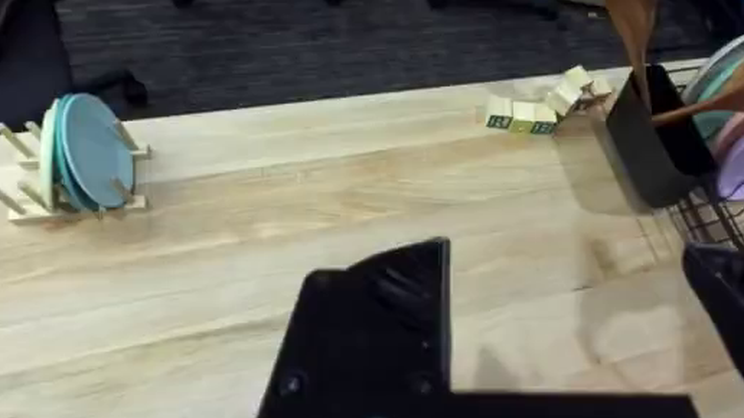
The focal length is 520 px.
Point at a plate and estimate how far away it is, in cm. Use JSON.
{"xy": [98, 156], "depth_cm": 53.0}
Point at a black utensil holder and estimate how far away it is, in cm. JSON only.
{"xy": [665, 157], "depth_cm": 59.8}
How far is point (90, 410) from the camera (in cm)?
49.4
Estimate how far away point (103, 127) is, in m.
0.551
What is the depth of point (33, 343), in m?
0.510
